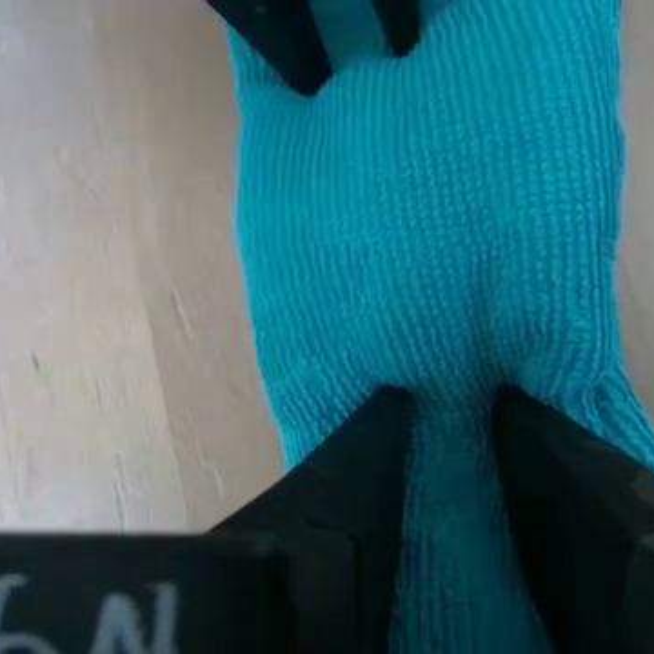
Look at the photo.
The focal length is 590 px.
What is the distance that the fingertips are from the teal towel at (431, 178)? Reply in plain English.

Measured at the fingertips, my distance to the teal towel at (431, 178) is 2 inches.

